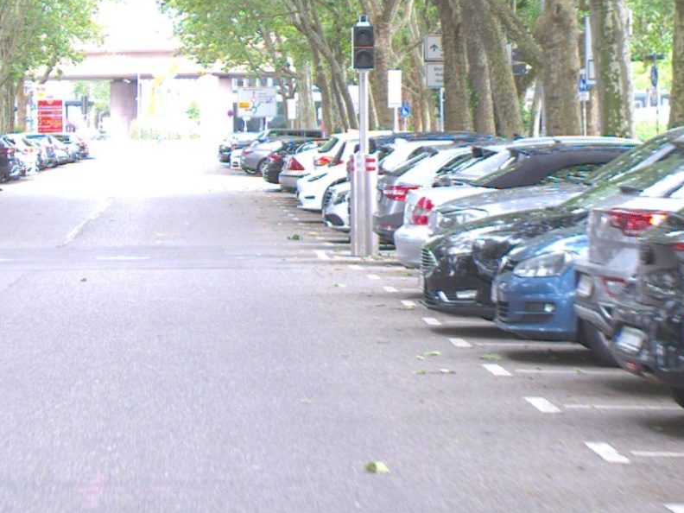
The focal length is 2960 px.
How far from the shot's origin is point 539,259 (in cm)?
1999

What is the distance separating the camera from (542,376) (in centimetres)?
1865

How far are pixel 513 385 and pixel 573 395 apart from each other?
29.3 inches

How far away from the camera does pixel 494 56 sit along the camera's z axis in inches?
3038

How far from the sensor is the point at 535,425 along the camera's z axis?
50.9 feet

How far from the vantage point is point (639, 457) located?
14.0 m

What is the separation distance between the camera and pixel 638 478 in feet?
43.4

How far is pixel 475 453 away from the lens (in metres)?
14.2

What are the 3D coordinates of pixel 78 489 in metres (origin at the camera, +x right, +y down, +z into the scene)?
(-1.14, 1.00, 12.83)

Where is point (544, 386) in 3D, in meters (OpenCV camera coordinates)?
(1.22, 0.78, 17.93)

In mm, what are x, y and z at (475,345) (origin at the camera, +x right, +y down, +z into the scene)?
(946, 628, 21033)

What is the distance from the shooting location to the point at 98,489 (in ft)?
42.1

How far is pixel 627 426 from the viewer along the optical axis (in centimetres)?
1555
